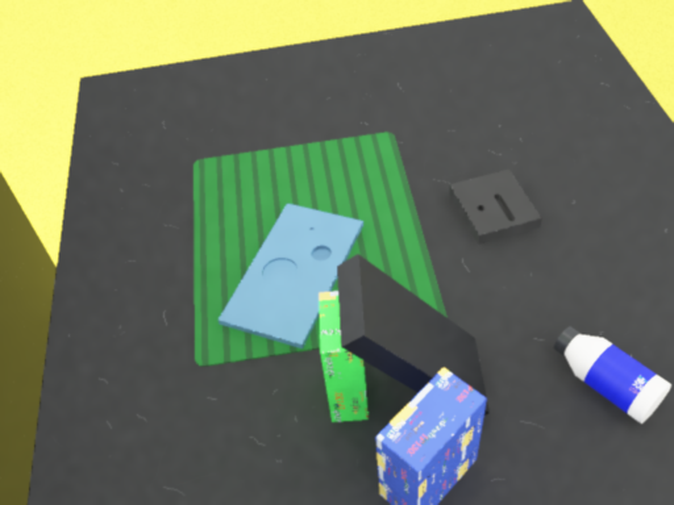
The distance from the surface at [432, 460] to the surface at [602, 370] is 23 cm.
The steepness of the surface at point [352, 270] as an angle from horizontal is 36 deg.
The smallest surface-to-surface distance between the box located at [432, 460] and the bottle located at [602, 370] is 14 cm.
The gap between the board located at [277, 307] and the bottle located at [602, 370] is 26 cm.
